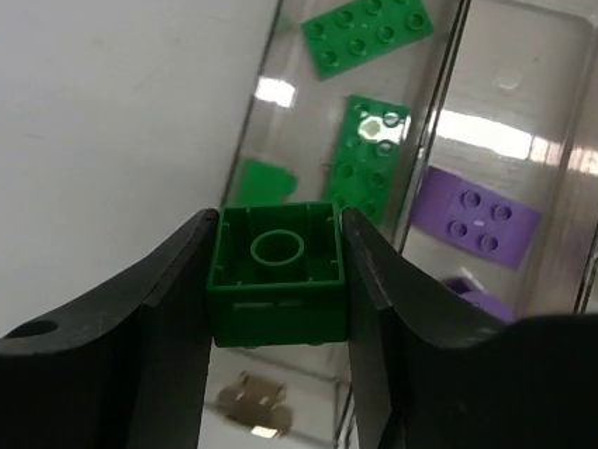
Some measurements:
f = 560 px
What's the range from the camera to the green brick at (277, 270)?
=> Its depth is about 5.0 in.
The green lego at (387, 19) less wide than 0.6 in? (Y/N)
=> N.
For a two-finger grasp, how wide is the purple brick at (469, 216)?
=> Close to 1.2 in.
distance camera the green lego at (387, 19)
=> Its depth is about 11.1 in.
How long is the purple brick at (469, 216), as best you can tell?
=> close to 2.3 in
